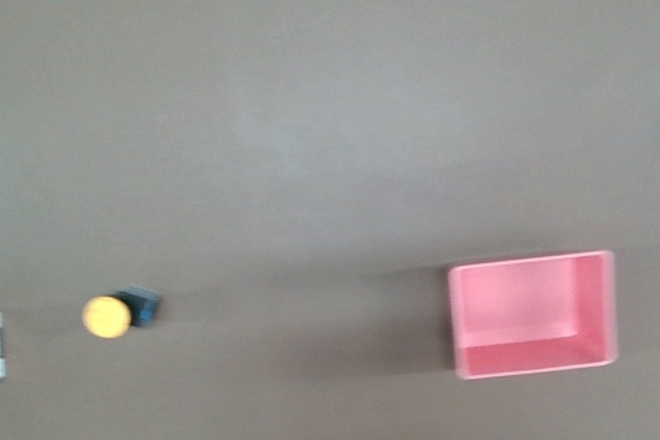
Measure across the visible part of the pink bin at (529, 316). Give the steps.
Actual span ≈ 11.9 cm
Edge pixels: (529, 258), (540, 372)
Span in the image = sqrt((540 - 529)^2 + (372 - 258)^2) = 115 px
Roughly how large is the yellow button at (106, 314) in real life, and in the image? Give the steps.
Actual span ≈ 3.8 cm
Edge pixels: (106, 296), (106, 337)
Span in the image = 337 - 296 = 41 px
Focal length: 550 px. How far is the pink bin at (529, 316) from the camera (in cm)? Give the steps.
Distance from the camera = focal length * actual span / span in the image = 550 * 11.9 / 115 = 56.9 cm
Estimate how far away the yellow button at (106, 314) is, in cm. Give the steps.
Distance from the camera = focal length * actual span / span in the image = 550 * 3.8 / 41 = 51.0 cm
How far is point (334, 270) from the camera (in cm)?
57.2
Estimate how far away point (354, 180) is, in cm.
55.7
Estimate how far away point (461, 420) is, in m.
0.596
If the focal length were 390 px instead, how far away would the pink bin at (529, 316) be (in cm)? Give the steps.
Distance from the camera = focal length * actual span / span in the image = 390 * 11.9 / 115 = 40.4 cm
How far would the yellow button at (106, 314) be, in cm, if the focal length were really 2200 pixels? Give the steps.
Distance from the camera = focal length * actual span / span in the image = 2200 * 3.8 / 41 = 203.9 cm
